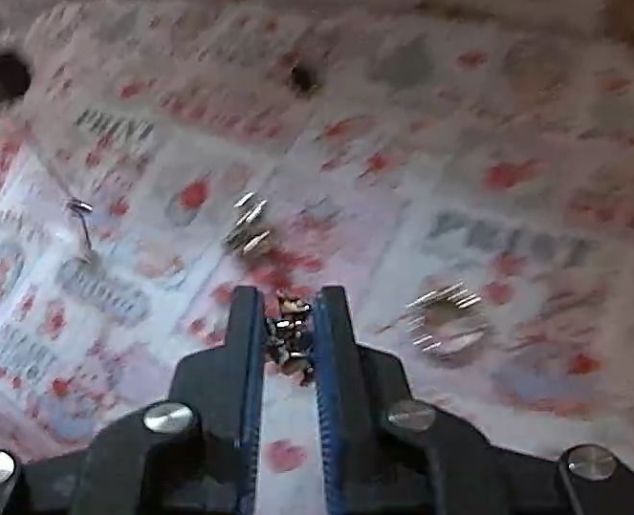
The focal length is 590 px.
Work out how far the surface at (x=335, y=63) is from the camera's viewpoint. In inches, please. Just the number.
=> 9.4
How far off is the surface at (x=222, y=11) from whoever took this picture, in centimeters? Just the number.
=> 27.9
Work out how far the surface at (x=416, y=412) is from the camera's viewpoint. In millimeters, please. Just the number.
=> 83
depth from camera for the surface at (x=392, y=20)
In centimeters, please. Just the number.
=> 24.3
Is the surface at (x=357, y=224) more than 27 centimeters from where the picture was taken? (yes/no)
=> no
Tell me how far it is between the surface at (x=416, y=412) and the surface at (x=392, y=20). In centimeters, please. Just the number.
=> 20.5
